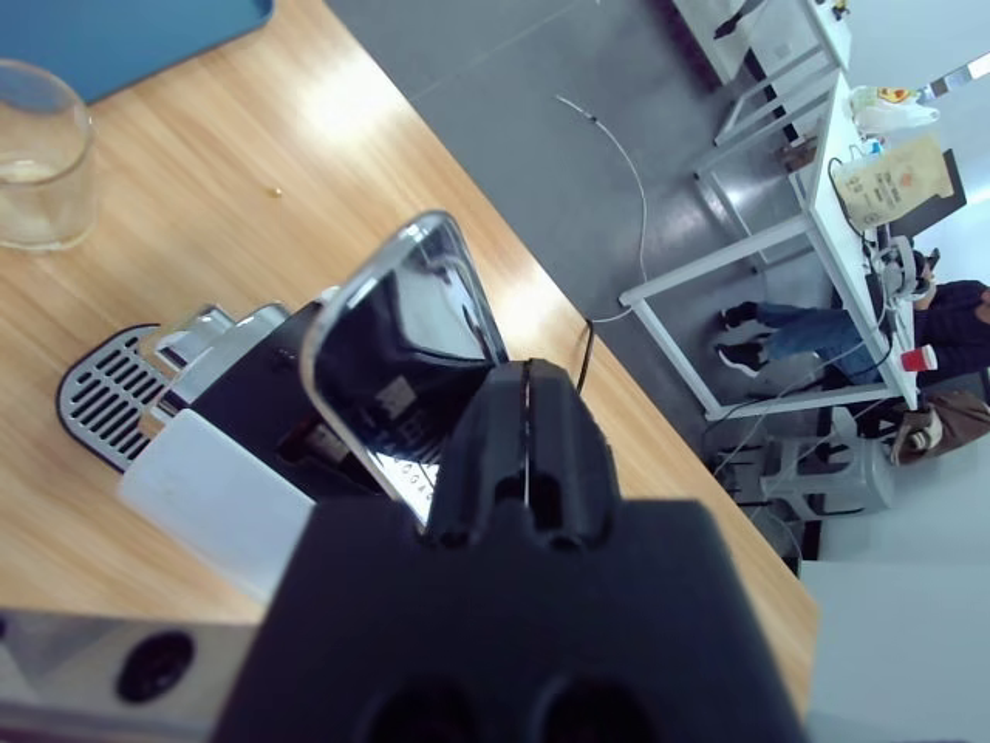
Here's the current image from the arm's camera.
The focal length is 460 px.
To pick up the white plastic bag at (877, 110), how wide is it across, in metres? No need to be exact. ~0.17 m
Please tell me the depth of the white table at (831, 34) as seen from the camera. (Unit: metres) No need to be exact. ~2.31 m
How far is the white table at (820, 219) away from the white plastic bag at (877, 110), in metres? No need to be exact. ~1.18 m
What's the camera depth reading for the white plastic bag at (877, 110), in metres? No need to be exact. ~1.91 m
